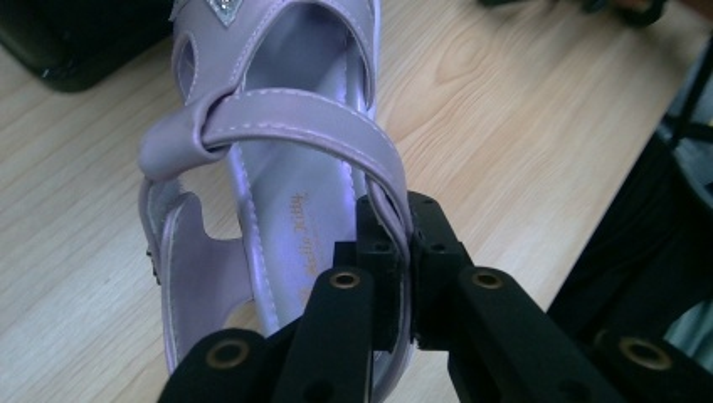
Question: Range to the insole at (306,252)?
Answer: 12.5 cm.

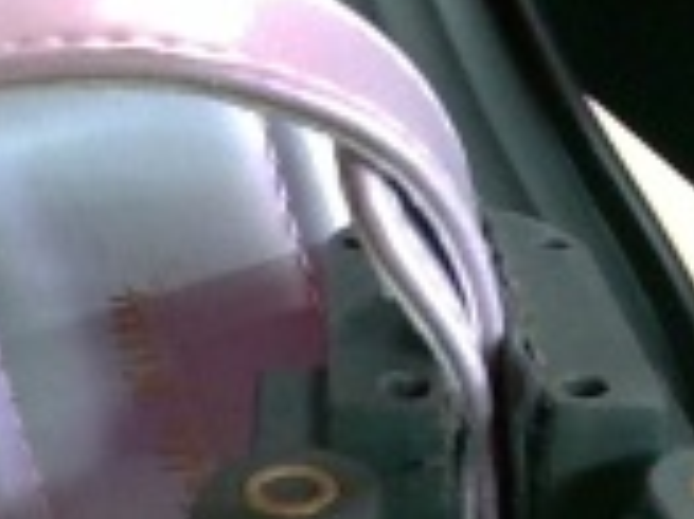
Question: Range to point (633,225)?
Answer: 26.3 cm.

